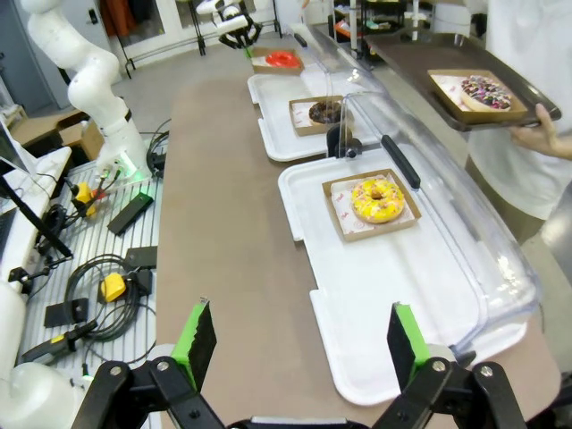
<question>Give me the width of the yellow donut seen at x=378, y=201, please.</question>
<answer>About 9.3 cm.</answer>
